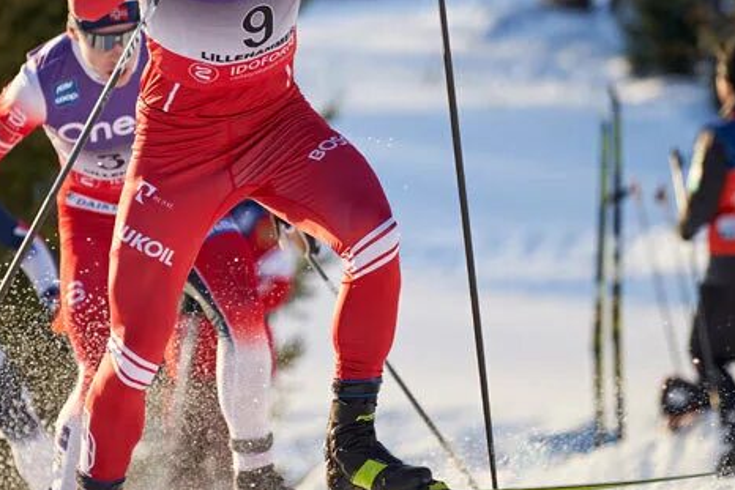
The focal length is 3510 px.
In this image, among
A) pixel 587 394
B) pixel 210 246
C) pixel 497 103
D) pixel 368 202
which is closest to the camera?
pixel 368 202

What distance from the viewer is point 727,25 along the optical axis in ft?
109

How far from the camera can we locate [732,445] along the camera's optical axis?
56.5ft

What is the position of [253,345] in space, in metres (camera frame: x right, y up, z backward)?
(-0.43, -0.38, -13.36)

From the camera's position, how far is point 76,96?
14.6 m

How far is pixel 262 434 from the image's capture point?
13.3 metres

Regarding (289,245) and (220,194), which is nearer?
(220,194)

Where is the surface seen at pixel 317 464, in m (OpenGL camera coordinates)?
(-0.31, -1.37, -21.98)

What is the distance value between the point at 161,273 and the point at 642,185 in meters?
41.5

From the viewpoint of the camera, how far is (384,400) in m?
33.4

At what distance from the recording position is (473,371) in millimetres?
35533

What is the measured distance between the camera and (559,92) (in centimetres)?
6960

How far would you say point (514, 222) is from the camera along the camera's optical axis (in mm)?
51178

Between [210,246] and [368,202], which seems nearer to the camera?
[368,202]

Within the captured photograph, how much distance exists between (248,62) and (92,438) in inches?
53.0

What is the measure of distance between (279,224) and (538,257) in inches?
1283

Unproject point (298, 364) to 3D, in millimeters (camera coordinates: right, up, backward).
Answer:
(-805, -1406, -41246)

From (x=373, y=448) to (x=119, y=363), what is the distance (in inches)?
34.1

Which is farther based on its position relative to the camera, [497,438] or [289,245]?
[497,438]

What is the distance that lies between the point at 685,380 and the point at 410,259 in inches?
1160

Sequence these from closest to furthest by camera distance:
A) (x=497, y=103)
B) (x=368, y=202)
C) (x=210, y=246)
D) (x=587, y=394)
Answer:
(x=368, y=202) → (x=210, y=246) → (x=587, y=394) → (x=497, y=103)

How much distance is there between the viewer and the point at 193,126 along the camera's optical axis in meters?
11.3

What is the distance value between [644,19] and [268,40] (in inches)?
2072
